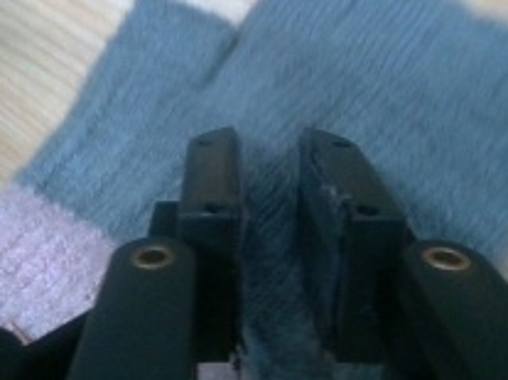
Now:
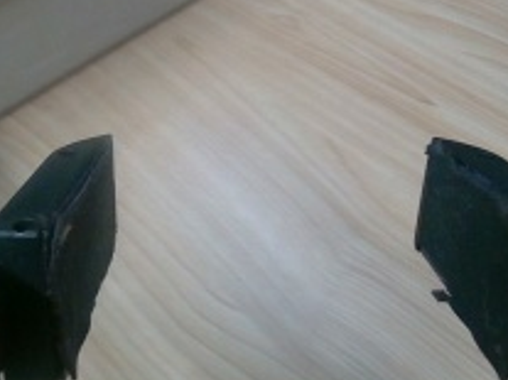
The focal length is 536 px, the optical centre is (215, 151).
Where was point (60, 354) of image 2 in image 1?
on the gripper
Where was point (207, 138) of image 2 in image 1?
out of view
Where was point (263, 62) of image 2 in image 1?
out of view
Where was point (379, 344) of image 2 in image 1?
out of view
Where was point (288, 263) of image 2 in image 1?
out of view
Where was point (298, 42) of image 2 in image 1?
out of view
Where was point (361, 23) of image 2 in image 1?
out of view
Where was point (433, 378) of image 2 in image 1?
out of view
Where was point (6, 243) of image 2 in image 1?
on the gripper
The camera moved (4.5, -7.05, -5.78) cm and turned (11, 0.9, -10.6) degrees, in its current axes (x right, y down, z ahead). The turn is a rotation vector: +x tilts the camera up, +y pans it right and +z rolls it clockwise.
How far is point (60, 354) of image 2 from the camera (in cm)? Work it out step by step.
In image 1: it moves with the camera, so can't triangulate
Depth by eye ≈ 7.3 cm
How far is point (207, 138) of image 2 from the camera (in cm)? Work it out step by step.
In image 1: out of view, so can't triangulate
Depth by eye ≈ 27.9 cm
